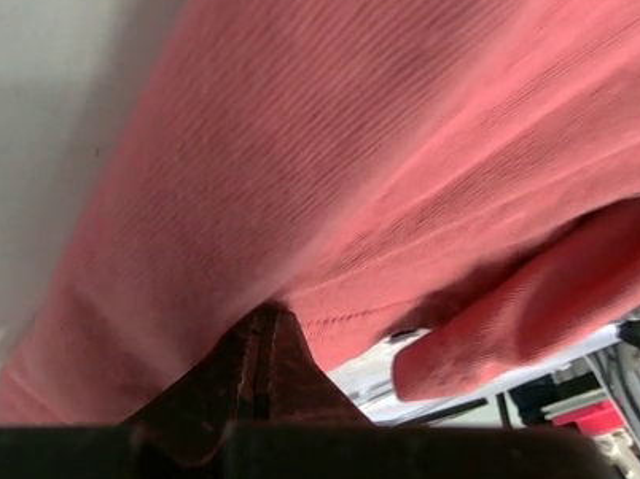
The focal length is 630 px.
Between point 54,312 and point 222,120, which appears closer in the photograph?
point 222,120

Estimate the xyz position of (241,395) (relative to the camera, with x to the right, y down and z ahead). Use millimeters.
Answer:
(-11, 23, 90)

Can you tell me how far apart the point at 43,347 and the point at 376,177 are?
0.245 ft

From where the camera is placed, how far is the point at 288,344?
11.4 centimetres

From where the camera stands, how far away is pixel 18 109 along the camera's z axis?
0.205 feet

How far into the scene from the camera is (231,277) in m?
0.102

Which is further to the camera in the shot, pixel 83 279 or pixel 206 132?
pixel 83 279

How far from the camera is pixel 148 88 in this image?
67 mm

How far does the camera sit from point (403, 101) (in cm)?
7.7

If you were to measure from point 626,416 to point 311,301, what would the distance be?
739 millimetres

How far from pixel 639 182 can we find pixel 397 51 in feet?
0.357

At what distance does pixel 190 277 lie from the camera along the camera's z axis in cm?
10.2

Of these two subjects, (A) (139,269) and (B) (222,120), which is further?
(A) (139,269)

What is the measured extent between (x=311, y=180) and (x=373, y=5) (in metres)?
0.027

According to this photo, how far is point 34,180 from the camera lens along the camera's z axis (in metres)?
0.075

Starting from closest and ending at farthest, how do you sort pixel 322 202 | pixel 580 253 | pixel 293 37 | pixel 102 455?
pixel 102 455 → pixel 293 37 → pixel 322 202 → pixel 580 253

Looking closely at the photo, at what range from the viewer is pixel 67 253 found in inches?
3.72

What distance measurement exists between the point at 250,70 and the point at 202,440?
1.66 inches

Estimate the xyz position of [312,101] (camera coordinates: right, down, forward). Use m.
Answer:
(-0.001, -0.017, 0.075)

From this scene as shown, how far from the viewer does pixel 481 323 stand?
0.570 feet

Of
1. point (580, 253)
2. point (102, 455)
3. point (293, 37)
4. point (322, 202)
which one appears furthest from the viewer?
point (580, 253)

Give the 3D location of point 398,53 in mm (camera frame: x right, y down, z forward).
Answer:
(9, -21, 72)
